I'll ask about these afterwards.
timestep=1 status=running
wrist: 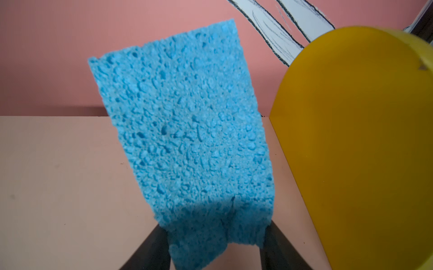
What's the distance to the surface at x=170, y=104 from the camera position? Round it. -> Somewhere near 7 cm.
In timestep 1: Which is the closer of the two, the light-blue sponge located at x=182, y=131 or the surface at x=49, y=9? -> The light-blue sponge located at x=182, y=131 is nearer the lens.
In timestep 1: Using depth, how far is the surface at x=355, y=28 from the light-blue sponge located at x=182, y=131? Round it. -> It comes to 13 cm.
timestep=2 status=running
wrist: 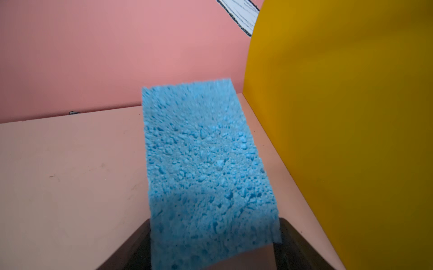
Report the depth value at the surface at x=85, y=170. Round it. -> Around 14 cm.
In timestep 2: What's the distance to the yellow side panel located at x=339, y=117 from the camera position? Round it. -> It's about 8 cm away.
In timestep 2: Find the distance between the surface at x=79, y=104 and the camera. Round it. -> It's roughly 39 cm from the lens.
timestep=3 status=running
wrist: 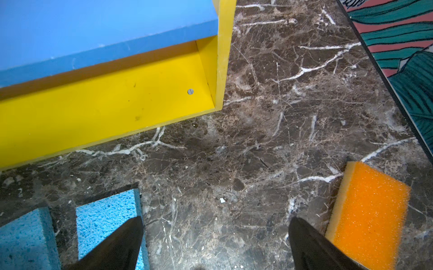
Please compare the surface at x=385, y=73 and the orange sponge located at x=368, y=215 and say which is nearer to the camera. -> It's the orange sponge located at x=368, y=215.
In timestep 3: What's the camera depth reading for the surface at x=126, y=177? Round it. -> It's 22 cm away.
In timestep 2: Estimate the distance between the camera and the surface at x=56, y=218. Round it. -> I'd estimate 11 cm.
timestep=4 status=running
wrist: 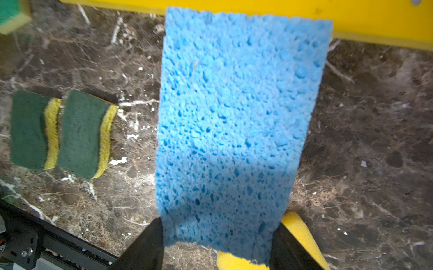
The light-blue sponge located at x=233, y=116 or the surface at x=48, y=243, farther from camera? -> Looks like the surface at x=48, y=243.
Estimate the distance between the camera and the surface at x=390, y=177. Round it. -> 17 cm or so.
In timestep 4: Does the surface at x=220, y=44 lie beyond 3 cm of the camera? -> yep
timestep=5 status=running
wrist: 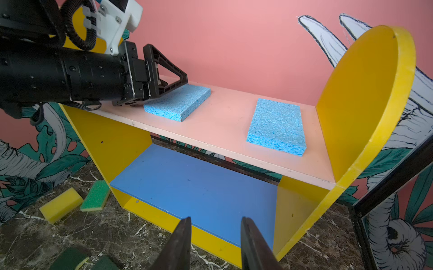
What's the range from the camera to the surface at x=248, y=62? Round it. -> It's about 52 cm away.
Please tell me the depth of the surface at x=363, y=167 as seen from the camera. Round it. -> It's about 15 cm away.
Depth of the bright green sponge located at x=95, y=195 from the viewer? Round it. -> About 57 cm.
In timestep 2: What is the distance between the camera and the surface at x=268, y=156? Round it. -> Looks like 15 cm.
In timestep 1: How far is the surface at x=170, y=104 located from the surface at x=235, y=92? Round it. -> Around 3 cm.
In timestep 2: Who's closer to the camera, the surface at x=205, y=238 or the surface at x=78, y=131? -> The surface at x=205, y=238 is nearer.
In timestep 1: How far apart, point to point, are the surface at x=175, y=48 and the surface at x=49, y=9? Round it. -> They're about 47 cm apart.
